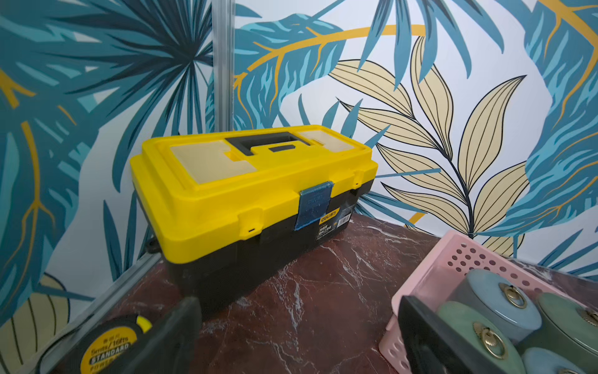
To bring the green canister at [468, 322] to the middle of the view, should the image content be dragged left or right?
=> left
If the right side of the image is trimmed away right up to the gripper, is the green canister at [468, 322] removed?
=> yes
